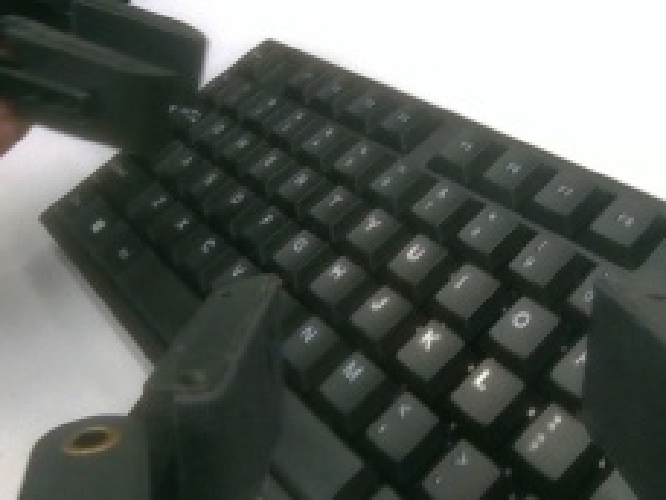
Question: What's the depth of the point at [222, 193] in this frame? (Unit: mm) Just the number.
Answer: 230

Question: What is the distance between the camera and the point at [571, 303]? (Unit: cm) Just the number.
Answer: 15.1

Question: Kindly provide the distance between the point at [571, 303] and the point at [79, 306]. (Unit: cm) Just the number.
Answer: 17.9

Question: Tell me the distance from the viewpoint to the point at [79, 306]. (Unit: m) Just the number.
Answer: 0.244

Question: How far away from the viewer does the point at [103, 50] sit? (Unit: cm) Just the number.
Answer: 16.9

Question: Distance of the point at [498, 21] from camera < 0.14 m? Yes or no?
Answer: No.

